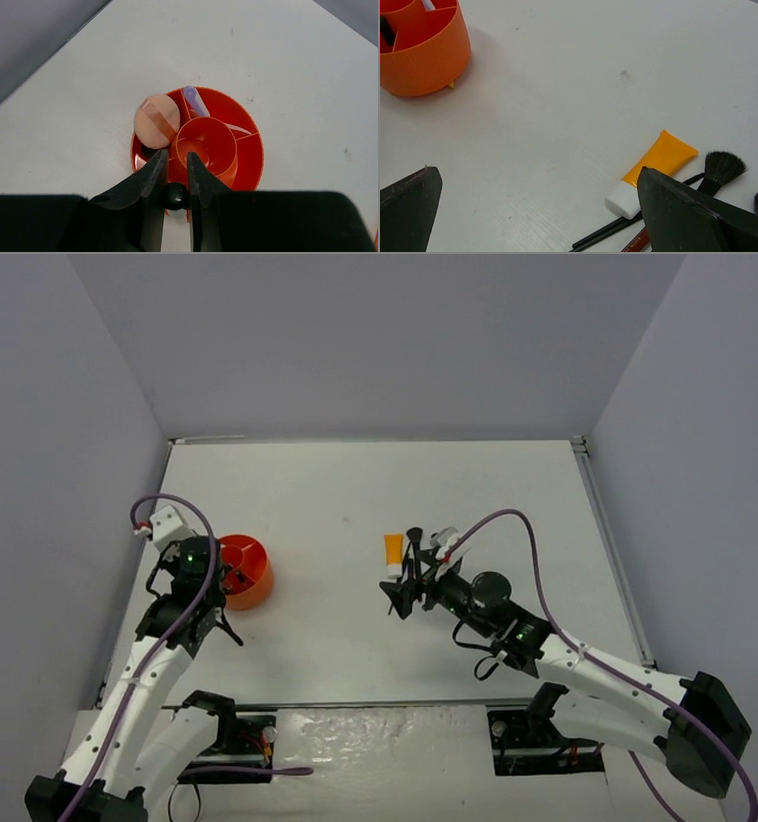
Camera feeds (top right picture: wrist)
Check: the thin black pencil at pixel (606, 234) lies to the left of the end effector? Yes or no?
No.
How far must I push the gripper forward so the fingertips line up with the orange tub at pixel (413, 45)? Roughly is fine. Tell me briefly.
27 cm forward.
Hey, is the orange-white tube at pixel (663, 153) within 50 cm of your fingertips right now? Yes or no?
Yes.
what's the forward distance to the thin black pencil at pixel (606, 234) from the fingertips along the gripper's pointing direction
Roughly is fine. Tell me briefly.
5 cm or so.
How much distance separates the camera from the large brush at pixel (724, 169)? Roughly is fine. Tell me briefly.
34 cm from the camera.
